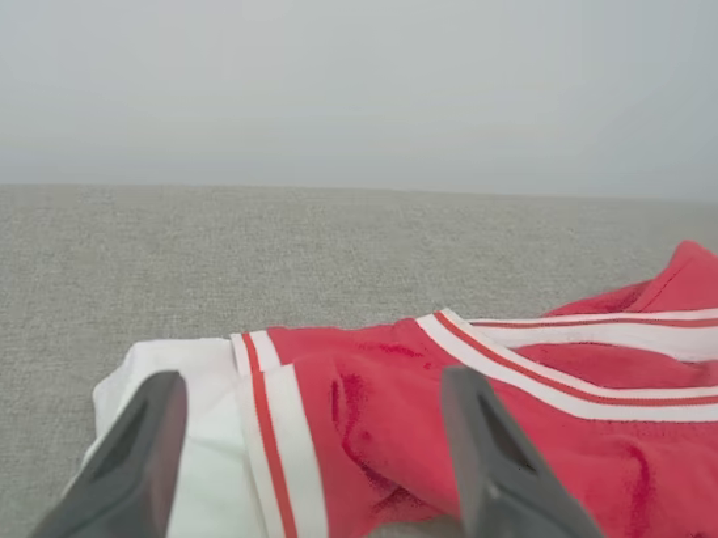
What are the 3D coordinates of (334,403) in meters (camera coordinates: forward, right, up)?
(0.184, -0.007, -0.039)

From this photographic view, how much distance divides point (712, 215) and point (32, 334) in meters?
0.41

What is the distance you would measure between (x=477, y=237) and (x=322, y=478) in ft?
0.71

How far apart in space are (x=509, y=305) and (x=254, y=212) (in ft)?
0.50

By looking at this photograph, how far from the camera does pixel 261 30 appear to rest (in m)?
0.49

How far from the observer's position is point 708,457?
19.6 cm

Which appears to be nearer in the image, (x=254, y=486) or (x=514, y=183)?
(x=254, y=486)

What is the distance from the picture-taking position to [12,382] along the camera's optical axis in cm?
25.0

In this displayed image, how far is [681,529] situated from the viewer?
0.585ft

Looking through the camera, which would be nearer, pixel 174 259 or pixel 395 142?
pixel 174 259

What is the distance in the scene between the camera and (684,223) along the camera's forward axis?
0.42m

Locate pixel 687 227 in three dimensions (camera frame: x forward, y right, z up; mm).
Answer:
(412, 204, 26)

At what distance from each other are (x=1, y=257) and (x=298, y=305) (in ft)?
0.51

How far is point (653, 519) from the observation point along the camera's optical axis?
0.18 meters

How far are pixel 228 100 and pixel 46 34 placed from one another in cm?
14.0

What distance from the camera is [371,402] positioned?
0.601 feet

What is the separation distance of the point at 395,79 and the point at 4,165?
329 mm

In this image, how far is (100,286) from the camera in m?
0.30

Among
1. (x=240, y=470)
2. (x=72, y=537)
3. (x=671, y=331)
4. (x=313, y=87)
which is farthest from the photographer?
(x=313, y=87)

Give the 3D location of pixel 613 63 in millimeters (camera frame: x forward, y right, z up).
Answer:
(568, 218, 177)

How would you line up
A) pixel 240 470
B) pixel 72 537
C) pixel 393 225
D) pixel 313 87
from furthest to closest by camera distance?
pixel 313 87, pixel 393 225, pixel 240 470, pixel 72 537

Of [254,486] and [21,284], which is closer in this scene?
[254,486]

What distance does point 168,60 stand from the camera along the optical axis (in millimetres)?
488
